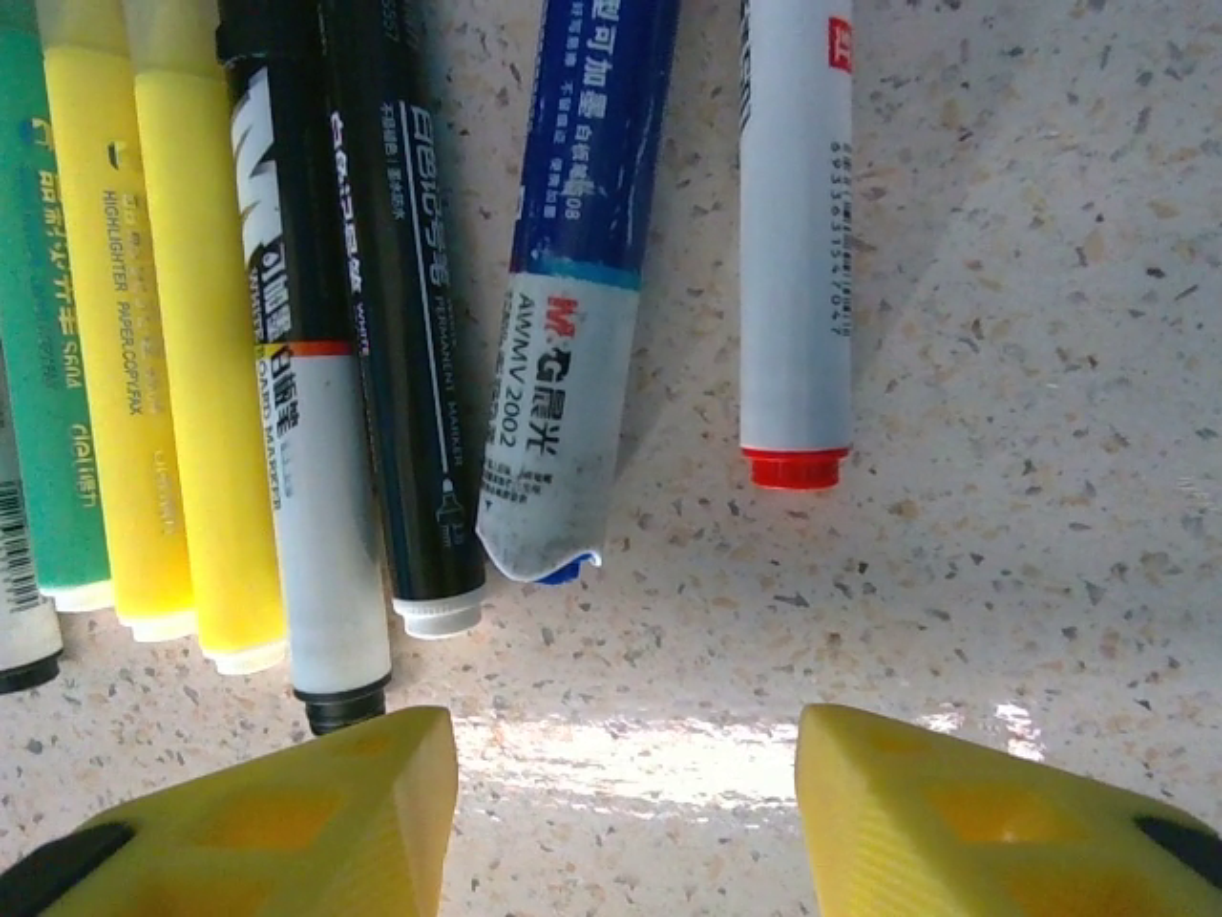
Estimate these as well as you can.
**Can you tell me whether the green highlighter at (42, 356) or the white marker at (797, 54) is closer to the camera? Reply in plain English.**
In the comparison between the green highlighter at (42, 356) and the white marker at (797, 54), the closer to the camera is the white marker.

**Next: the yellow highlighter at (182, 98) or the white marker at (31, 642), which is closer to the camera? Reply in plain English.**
Of the yellow highlighter at (182, 98) and the white marker at (31, 642), nearest the camera position is the yellow highlighter.

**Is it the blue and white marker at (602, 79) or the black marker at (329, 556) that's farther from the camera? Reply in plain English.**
Comparing how far the blue and white marker at (602, 79) and the black marker at (329, 556) are from the camera, the farther is the black marker.

